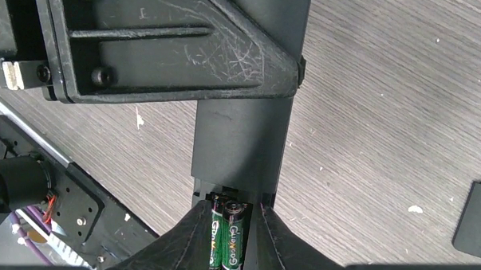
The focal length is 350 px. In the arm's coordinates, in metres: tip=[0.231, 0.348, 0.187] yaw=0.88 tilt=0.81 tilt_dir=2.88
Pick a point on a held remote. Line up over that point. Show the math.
Held remote: pixel (242, 150)
Going straight down, the gripper lands at: (234, 208)
Offset right in the image ≈ 0.006 m
Offset up in the image ≈ 0.027 m
Image right, in the arm's axes = (cos(yaw), sin(yaw)) = (cos(0.88), sin(0.88)) = (0.637, 0.771)
Image up, in the arm's axes = (-sin(yaw), cos(yaw)) = (-0.771, 0.637)
Move = offset right × image right + offset up × image up = 0.006 × (0.637, 0.771) + 0.027 × (-0.771, 0.637) = (-0.017, 0.022) m
Goal = tip + move = (0.231, 0.348) + (-0.017, 0.022) = (0.214, 0.370) m
Length of the move = √((-0.017)² + 0.022²) = 0.028 m
Already lined up (within 0.02 m)? 0.028 ≥ 0.02, so no
